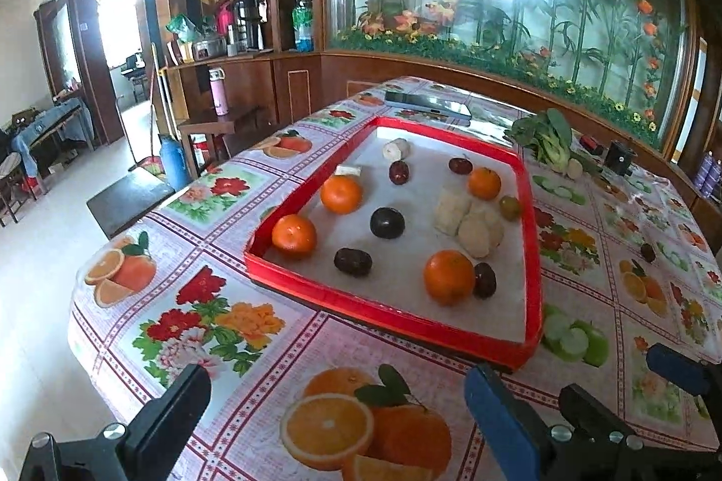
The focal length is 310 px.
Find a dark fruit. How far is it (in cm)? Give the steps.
Location: (386, 223)
Opposite edges: (369, 223), (404, 223)
Size in pixels = 404 - 369 = 35 px
Actual size ~ 2.8 cm
Distance = focal length * actual size / size in pixels = 310 * 2.8 / 35 = 24.8 cm
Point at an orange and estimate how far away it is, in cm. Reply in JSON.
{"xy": [329, 427], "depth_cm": 14.7}
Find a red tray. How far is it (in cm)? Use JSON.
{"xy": [509, 353], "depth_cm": 15.3}
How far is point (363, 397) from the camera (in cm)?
16.1
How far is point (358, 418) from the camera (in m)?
0.15
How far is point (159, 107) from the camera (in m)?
1.67
